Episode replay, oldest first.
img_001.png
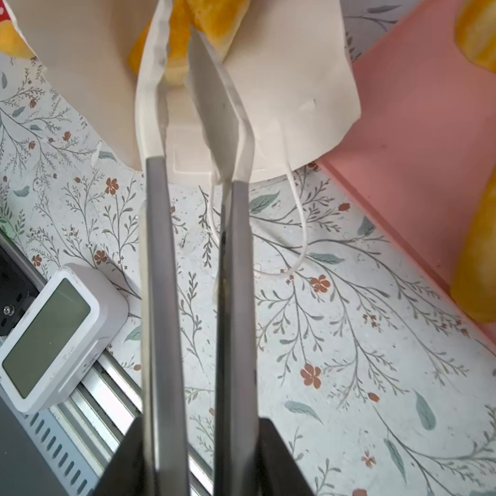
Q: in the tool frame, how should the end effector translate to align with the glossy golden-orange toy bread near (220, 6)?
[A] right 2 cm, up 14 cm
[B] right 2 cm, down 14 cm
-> A
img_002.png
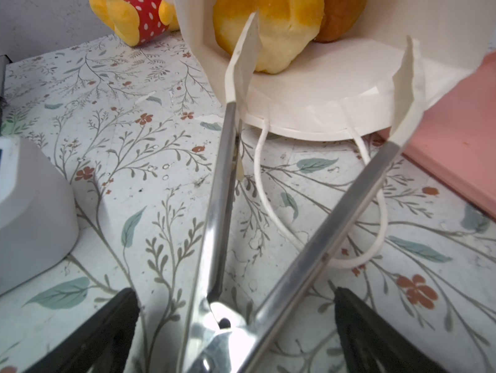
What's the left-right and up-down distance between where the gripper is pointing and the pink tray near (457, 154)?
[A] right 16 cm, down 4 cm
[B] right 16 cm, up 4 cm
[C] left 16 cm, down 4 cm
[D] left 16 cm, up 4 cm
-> B
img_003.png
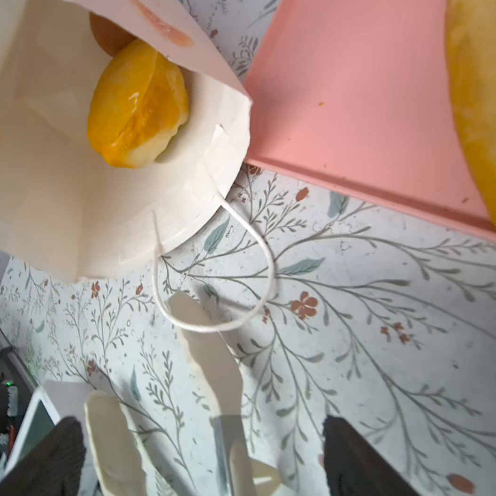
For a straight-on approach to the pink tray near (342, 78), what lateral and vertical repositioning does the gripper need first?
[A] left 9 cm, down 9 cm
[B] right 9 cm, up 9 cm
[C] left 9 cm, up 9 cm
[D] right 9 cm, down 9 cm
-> B
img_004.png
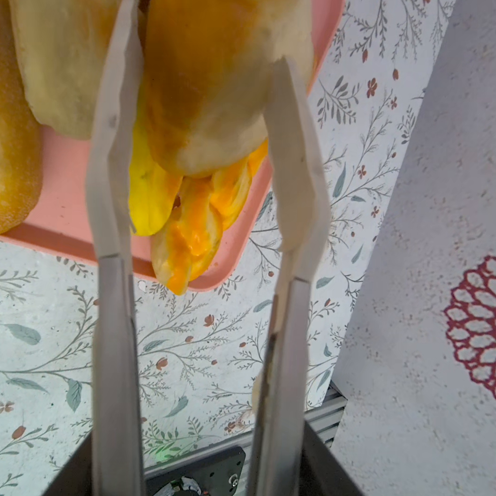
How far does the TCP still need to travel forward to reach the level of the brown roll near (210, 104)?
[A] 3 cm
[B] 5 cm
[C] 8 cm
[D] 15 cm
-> C
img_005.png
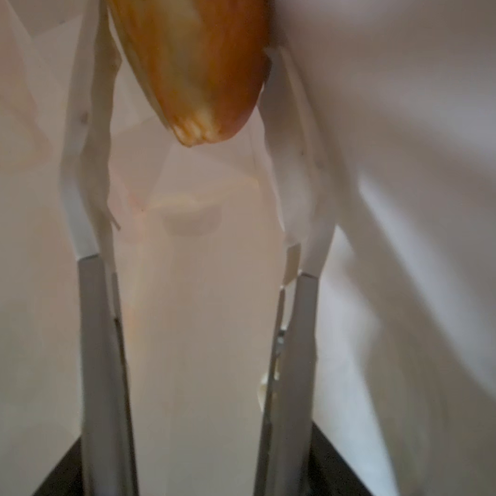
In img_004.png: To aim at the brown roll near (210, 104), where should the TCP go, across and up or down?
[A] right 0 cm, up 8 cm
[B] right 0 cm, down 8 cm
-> A
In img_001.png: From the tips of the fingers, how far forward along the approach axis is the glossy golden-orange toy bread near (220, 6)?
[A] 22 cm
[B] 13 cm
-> A
